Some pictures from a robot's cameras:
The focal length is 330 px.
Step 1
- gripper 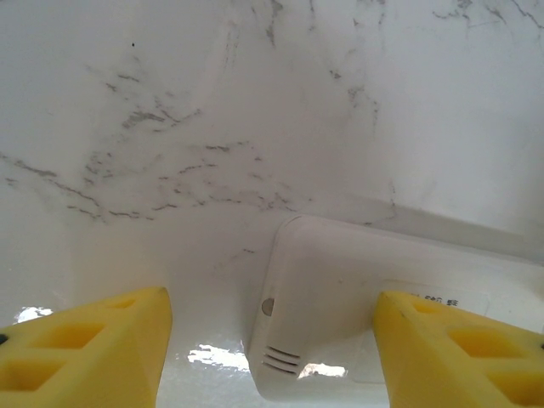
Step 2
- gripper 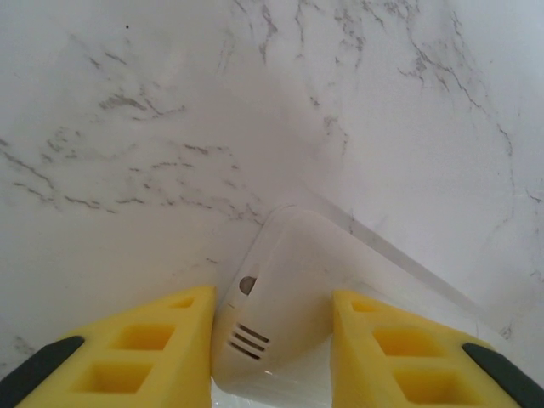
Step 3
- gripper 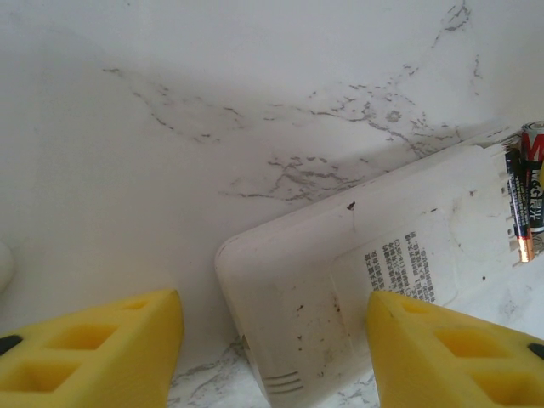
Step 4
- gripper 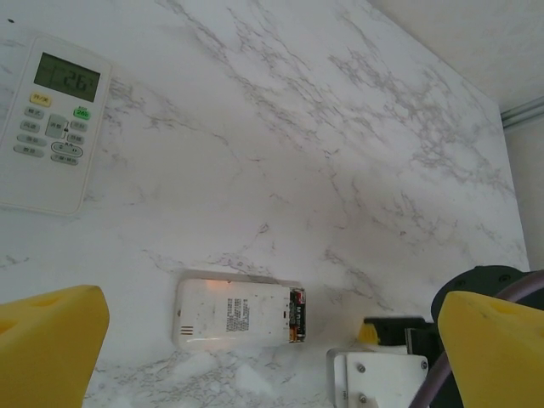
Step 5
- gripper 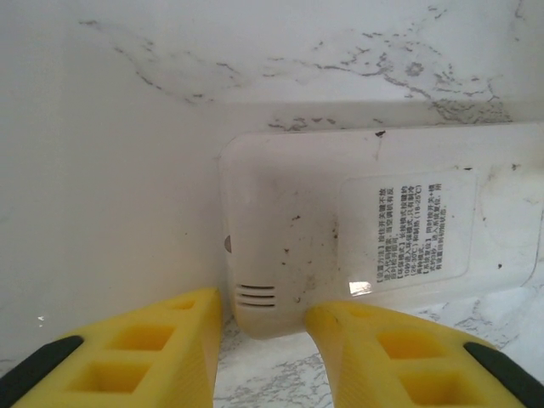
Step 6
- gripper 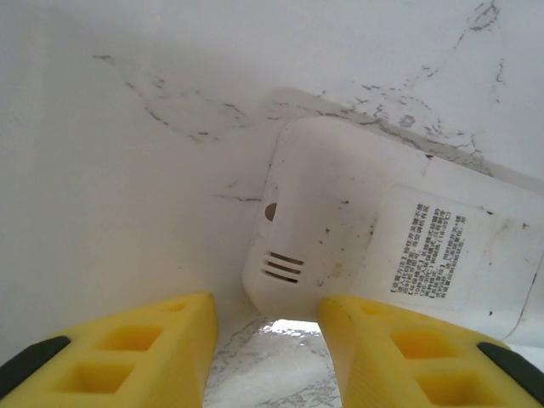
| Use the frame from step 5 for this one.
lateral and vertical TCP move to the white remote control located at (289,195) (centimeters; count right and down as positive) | 0, -4 |
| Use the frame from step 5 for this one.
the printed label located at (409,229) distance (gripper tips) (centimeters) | 4 |
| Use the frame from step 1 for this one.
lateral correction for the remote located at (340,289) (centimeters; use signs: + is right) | 2 |
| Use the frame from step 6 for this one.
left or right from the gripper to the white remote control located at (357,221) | right |
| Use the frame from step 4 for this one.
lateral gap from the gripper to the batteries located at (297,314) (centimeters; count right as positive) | 2 |
